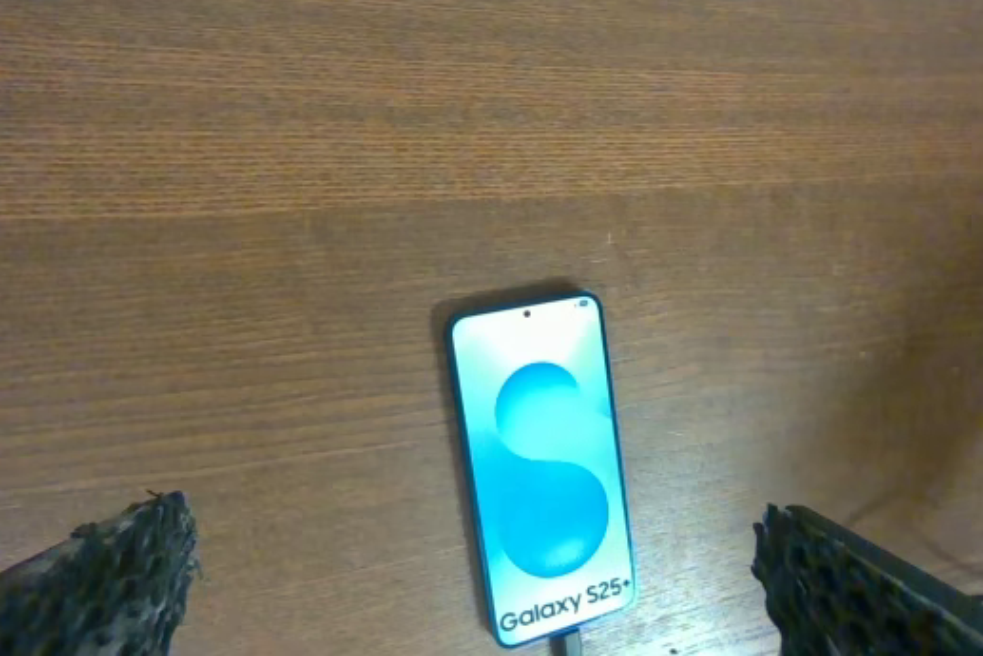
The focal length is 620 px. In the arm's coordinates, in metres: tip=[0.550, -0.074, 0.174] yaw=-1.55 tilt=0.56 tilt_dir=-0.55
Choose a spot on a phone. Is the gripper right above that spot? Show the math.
Phone: at (525, 348)
Going straight down, the gripper lands at: (349, 393)
Gap right in the image ≈ 0.078 m
Gap up in the image ≈ 0.020 m
Image right, in the arm's axes = (cos(yaw), sin(yaw)) = (cos(-1.55), sin(-1.55)) = (0.021, -1.000)
Image up, in the arm's axes = (-sin(yaw), cos(yaw)) = (1.000, 0.021)
Move = gap right × image right + gap up × image up = 0.078 × (0.021, -1.000) + 0.020 × (1.000, 0.021) = (0.022, -0.078) m
New position = tip + move = (0.550, -0.074) + (0.022, -0.078) = (0.572, -0.152) m
Distance to move = √(0.022² + (-0.078)²) = 0.081 m
Lined up (within 0.02 m)? 0.081 ≥ 0.02, so no
